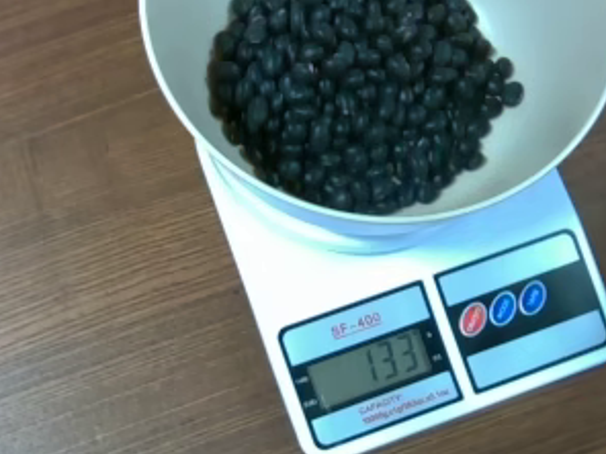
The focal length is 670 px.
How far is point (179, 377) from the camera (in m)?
0.305
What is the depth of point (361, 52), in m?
0.270
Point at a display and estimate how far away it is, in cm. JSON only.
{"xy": [349, 377], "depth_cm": 28.8}
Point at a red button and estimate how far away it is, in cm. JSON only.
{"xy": [475, 313], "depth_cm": 29.3}
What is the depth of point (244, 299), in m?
0.312
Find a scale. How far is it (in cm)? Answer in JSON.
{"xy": [420, 326], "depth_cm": 29.1}
